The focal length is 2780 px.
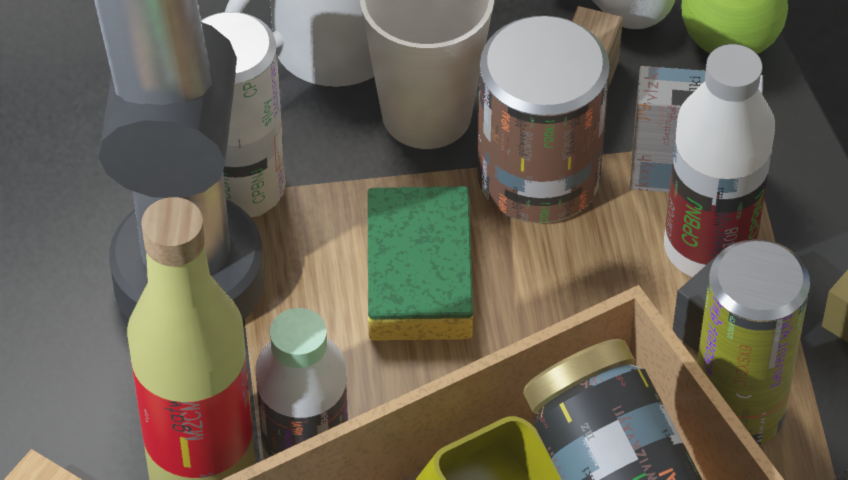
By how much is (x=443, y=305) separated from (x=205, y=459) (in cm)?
17.9

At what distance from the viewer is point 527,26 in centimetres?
160.3

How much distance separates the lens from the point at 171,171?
1.485 metres

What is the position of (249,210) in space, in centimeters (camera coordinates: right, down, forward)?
(-10.3, -1.7, 164.7)

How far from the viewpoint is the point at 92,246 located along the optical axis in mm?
1647

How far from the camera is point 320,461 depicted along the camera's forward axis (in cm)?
148.7

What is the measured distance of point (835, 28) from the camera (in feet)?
9.814

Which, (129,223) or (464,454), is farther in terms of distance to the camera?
(129,223)

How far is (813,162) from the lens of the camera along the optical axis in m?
1.684

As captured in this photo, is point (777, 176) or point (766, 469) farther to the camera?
point (777, 176)

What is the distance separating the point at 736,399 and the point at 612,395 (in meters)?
0.123

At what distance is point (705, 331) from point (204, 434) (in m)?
0.275

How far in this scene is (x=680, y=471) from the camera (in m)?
1.417

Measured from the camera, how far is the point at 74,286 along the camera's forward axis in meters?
1.629

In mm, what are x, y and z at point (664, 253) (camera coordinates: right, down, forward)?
(142, 8, 1643)

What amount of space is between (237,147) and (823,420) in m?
0.369

